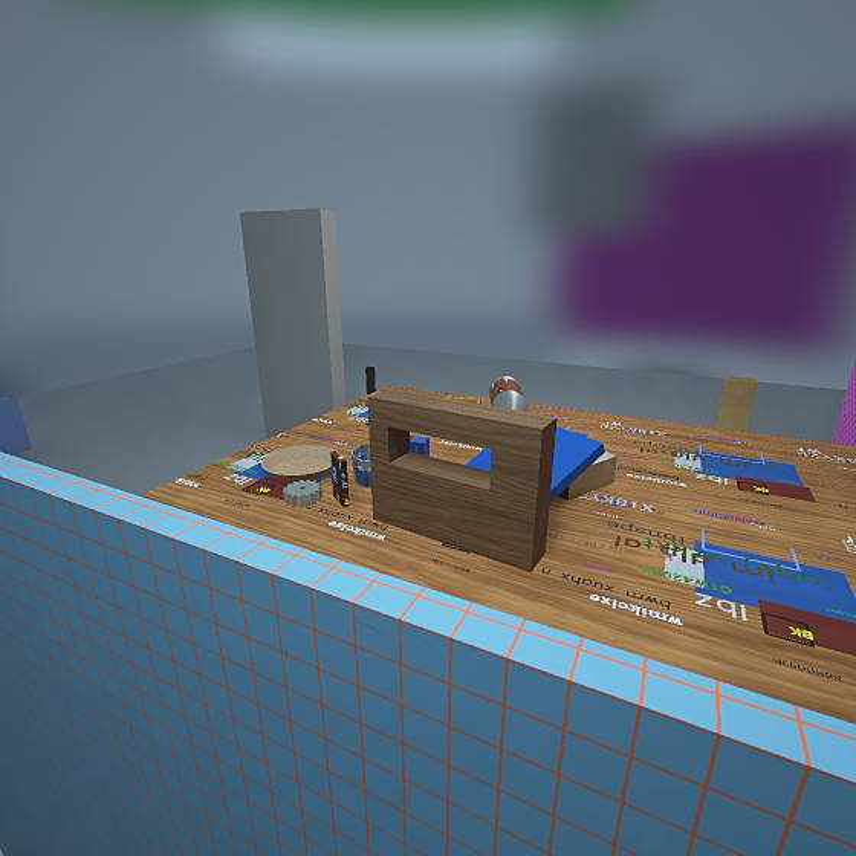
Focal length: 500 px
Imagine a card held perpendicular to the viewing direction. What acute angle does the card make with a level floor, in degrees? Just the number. 71
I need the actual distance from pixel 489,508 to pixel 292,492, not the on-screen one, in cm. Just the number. 28
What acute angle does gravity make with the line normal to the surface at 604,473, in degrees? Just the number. 90
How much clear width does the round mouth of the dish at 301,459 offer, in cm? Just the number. 11
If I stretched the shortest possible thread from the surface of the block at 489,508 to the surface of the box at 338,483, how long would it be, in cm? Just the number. 5
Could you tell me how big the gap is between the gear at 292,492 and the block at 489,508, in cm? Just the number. 9
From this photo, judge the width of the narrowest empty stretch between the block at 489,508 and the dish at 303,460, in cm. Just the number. 13
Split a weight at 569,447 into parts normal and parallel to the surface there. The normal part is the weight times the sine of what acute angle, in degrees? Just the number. 65
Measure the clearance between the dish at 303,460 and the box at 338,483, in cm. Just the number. 5
